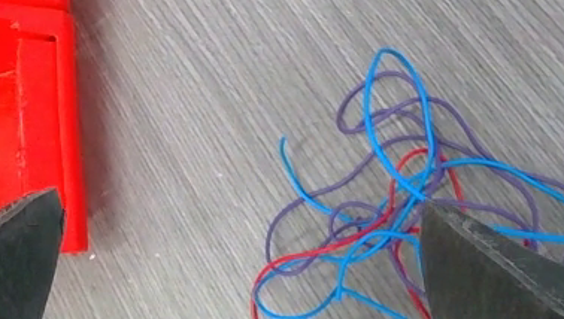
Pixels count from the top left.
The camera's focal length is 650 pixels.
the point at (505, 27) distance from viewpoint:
27.8 centimeters
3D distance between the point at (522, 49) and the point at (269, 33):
11.4 centimeters
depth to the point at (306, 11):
30.6 centimeters
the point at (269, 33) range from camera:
31.0 centimeters
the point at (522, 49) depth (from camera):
27.4 centimeters
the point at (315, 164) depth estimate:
29.3 centimeters
